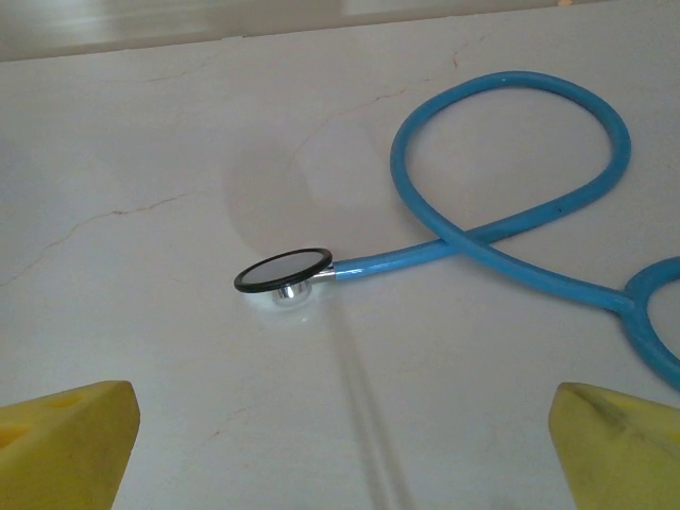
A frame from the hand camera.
I'd like the distance from the camera to the point at (608, 180). Measure in mm. Digits only. 202
What's the distance to the point at (131, 148) from the camera position (mm)? Digits only. 303
Looking at this photo, what's the depth of the point at (485, 460) (mm)? Digits only. 142
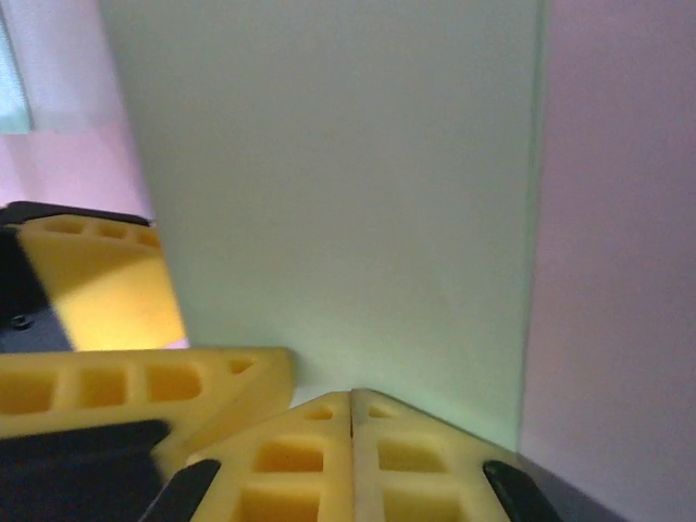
I'd like the distance from the camera to the point at (261, 297). Measure in mm. Digits only. 102
What's the distance to the point at (380, 393) from the camera position (mm)? Digits only. 88
Looking at this photo, what's the depth of the point at (297, 227) (mm)? Digits only. 86
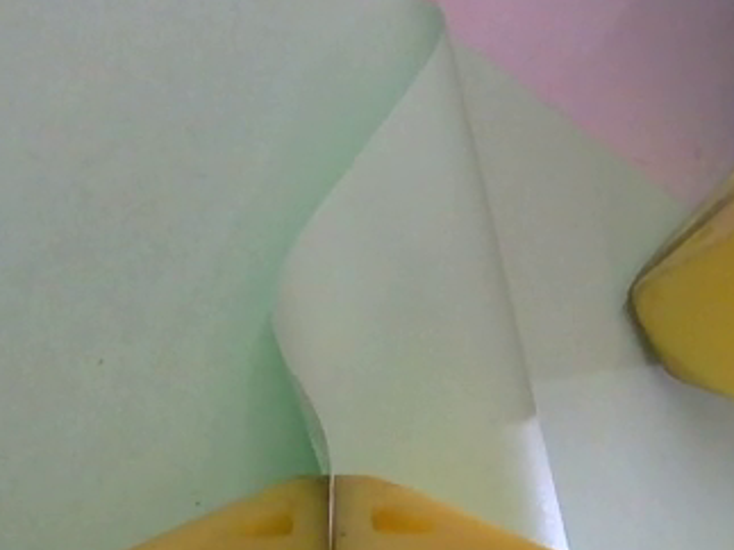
I'd like the distance from the camera to the point at (407, 276). Measure in mm. Digits only. 115
What's the distance to the point at (401, 271) from the camera position (mm)? Digits only. 115
Looking at this photo, what's the depth of the point at (207, 126) (mm)? Digits only. 104
